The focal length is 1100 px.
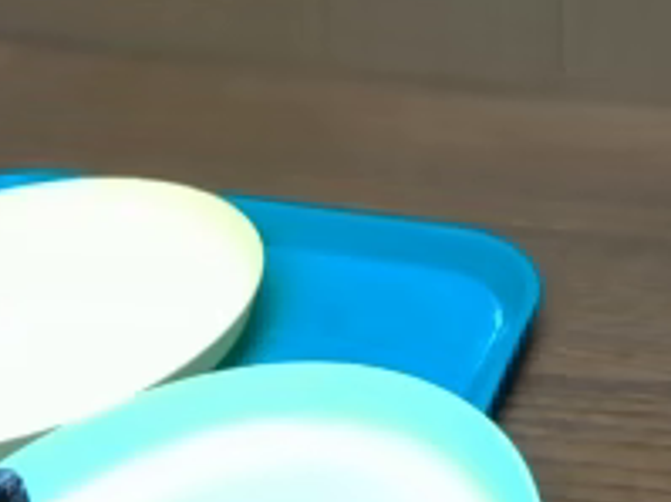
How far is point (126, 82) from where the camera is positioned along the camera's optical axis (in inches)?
28.11

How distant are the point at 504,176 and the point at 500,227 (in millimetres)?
53

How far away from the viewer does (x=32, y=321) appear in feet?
1.556

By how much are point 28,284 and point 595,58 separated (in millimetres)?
324

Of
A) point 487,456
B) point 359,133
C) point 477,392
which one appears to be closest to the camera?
point 487,456

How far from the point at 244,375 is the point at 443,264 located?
123 millimetres

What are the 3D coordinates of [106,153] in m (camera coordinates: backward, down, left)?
(-0.625, -0.055, 0.120)

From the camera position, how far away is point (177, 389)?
1.260ft

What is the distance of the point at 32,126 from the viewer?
0.667 metres

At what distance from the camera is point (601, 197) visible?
0.528 metres

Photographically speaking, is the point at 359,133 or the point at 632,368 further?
the point at 359,133

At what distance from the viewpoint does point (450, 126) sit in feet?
2.021

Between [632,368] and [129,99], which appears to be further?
[129,99]

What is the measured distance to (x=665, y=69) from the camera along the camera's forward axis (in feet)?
1.968

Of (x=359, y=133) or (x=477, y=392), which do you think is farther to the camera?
(x=359, y=133)

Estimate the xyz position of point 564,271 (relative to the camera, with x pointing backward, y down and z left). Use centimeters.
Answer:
(-47.4, 0.9, -10.1)

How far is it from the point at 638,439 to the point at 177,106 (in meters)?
0.389

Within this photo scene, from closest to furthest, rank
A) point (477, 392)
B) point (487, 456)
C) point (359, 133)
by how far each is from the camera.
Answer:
1. point (487, 456)
2. point (477, 392)
3. point (359, 133)

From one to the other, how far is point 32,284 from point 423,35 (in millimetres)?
279

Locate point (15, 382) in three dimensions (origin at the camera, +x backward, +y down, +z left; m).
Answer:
(-0.442, 0.047, 0.114)

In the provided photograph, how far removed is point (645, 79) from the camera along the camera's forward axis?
1.994ft

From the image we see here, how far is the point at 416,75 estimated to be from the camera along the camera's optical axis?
674 millimetres

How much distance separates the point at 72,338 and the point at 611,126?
305mm
